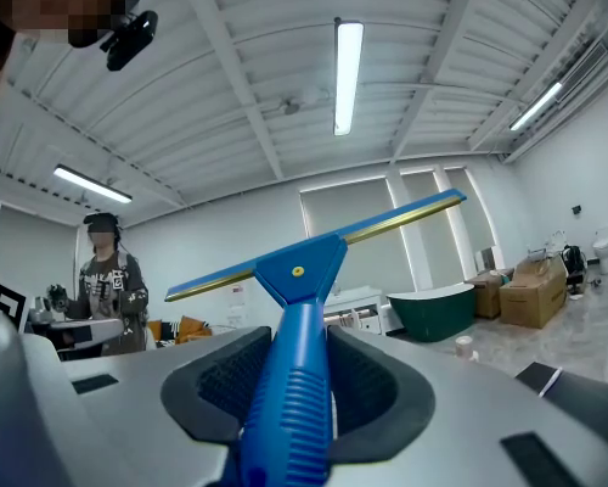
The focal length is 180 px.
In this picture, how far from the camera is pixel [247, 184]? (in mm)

Around 3157 mm.

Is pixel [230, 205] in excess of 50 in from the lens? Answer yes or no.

Yes.

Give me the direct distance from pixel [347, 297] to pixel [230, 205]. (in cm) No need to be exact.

Around 267 cm.

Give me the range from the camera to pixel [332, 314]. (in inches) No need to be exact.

Around 114 in.

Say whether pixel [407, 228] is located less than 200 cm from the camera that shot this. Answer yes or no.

No.

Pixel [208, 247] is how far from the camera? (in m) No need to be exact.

Around 3.25 m.

